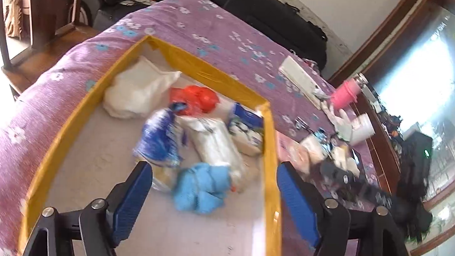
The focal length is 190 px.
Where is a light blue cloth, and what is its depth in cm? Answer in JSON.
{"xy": [202, 188], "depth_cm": 17.1}
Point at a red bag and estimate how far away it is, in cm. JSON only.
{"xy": [195, 98], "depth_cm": 24.6}
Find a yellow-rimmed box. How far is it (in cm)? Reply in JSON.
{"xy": [59, 149], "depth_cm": 12.2}
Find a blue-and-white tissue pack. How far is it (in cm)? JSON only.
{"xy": [247, 126], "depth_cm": 27.9}
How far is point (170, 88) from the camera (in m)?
0.270
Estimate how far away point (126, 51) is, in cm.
26.9
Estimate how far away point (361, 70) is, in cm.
132.6
